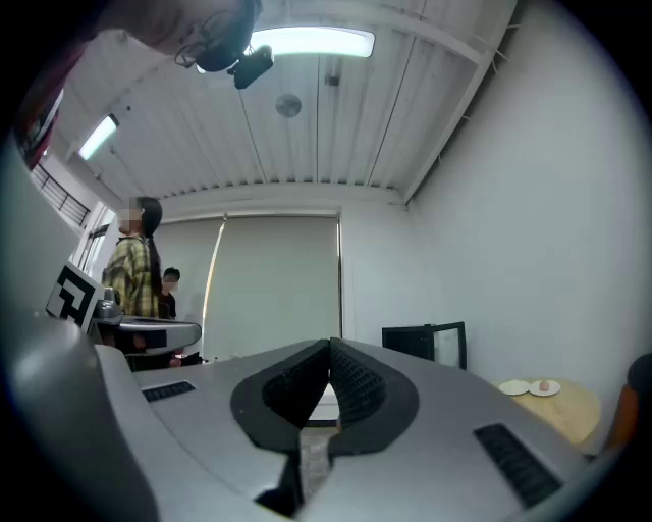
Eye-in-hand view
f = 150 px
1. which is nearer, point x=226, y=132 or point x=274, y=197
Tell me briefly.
Point x=226, y=132 is the nearer one.
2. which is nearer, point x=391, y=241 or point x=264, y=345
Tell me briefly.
Point x=264, y=345 is the nearer one.
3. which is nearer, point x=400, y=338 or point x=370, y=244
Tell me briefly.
Point x=400, y=338 is the nearer one.
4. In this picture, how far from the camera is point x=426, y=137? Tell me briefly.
I'd say 1.38m.
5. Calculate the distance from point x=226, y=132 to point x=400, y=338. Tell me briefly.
Looks like 2.84m.
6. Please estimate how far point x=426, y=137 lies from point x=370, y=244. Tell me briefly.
I get 1.55m.
